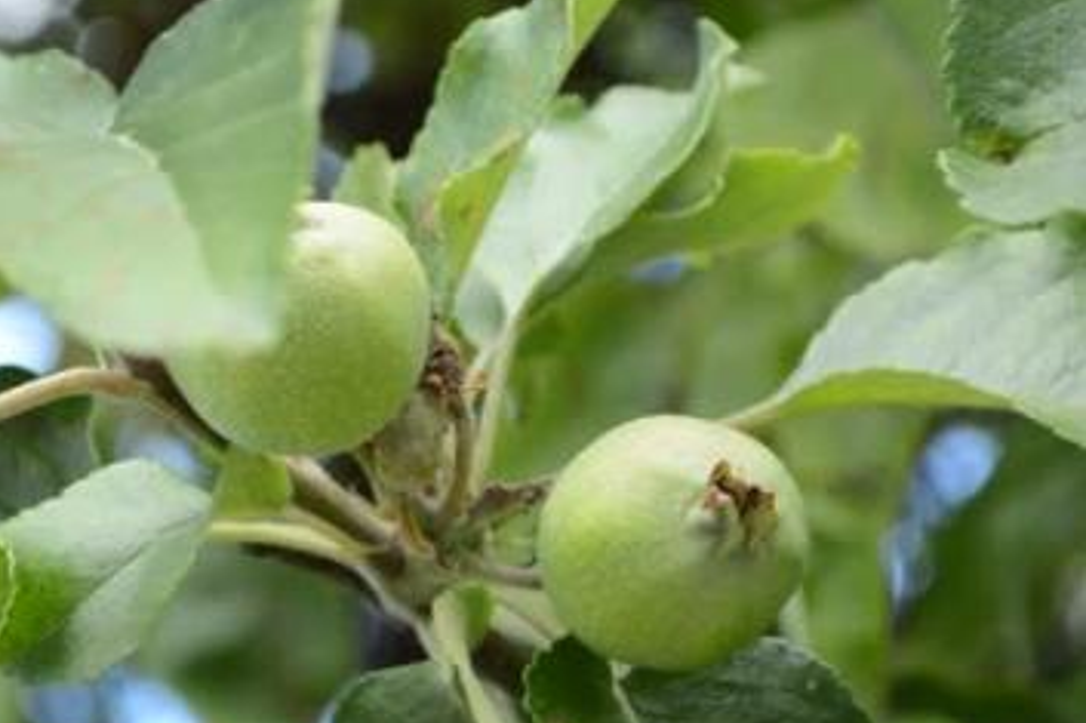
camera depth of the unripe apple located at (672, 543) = 0.561 metres
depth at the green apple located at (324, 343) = 0.560 metres
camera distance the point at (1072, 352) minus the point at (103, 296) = 0.107 metres
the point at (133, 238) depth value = 0.482 metres
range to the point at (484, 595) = 0.608 metres
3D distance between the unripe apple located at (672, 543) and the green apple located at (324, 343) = 0.049 metres
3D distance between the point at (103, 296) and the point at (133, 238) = 0.012 metres
